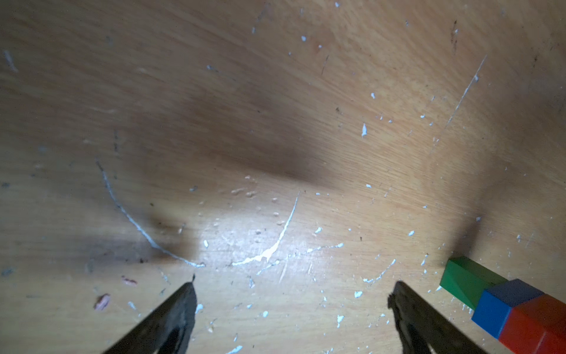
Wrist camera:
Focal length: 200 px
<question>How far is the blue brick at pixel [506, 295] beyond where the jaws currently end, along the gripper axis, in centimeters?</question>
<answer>Approximately 4.8 cm.</answer>
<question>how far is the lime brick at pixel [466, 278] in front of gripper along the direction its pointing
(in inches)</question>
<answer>That'd be 2.9 in.</answer>
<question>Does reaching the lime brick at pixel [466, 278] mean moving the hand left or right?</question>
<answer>Confirmed: right.</answer>
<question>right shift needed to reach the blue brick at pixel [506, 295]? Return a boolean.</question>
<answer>True</answer>
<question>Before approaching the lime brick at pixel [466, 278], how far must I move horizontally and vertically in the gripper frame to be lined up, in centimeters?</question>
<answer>Move the gripper 17.7 cm right and 8.4 cm down.</answer>
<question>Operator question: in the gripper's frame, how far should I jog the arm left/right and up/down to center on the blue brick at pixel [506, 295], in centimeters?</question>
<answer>It's 18.8 cm right and 7.4 cm down.</answer>
